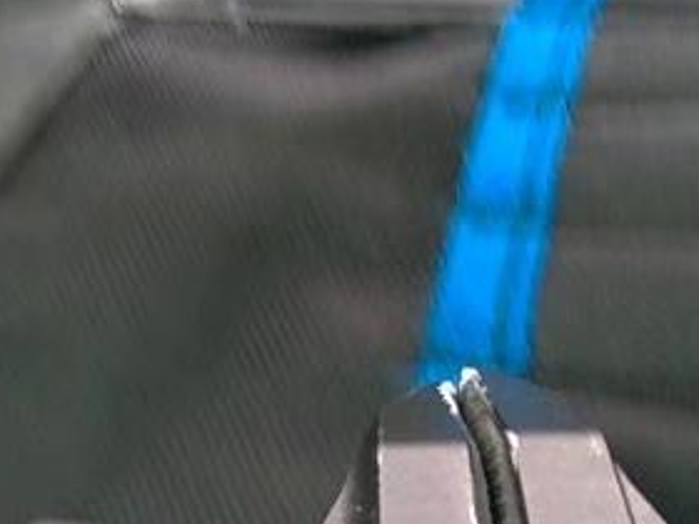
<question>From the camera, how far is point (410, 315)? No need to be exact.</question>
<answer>0.12 metres</answer>
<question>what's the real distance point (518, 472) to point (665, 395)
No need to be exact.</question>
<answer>0.04 metres</answer>
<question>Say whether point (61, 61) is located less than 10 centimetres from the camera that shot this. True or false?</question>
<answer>False</answer>
